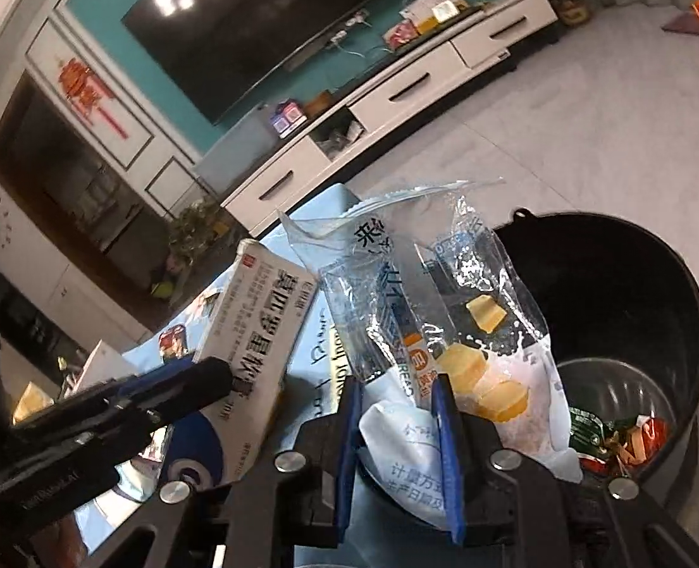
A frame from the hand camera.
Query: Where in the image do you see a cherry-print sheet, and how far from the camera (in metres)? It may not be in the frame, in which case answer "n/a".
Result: n/a
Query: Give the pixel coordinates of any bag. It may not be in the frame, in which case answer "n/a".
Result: [438, 346]
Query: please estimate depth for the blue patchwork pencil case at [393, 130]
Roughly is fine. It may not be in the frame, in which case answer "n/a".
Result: n/a
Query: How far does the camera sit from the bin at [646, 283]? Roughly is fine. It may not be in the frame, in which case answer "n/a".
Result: The distance from the camera to the bin at [646, 283] is 0.20 m.
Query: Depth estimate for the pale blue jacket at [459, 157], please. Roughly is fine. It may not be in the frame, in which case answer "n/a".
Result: n/a
